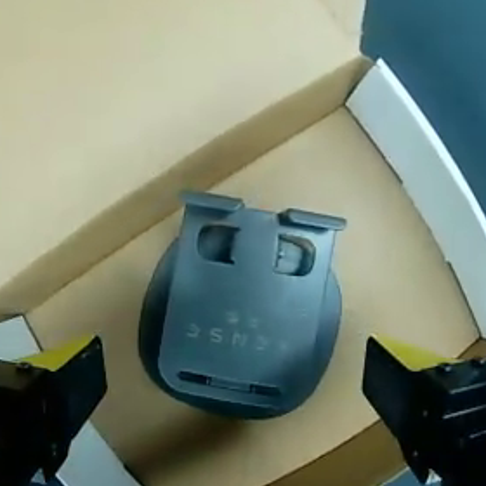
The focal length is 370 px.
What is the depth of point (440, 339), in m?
0.154
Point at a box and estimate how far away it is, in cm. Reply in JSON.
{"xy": [443, 214], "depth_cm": 14.6}
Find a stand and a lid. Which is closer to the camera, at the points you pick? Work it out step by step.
Stand: pixel (238, 328), depth ≈ 14.0 cm
Lid: pixel (80, 49), depth ≈ 12.0 cm
Depths: 12.0 < 14.0
Closer: lid
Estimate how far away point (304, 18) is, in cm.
12.8
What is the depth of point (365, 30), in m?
0.171
